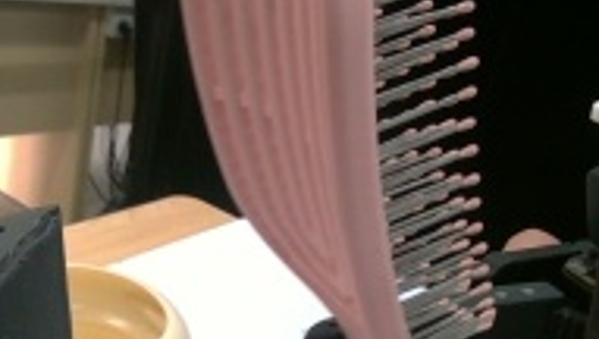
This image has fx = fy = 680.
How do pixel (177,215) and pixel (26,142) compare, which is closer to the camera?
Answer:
Pixel (177,215)
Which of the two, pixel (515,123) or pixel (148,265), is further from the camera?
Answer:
Pixel (515,123)
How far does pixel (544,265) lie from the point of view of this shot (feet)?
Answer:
0.7 feet
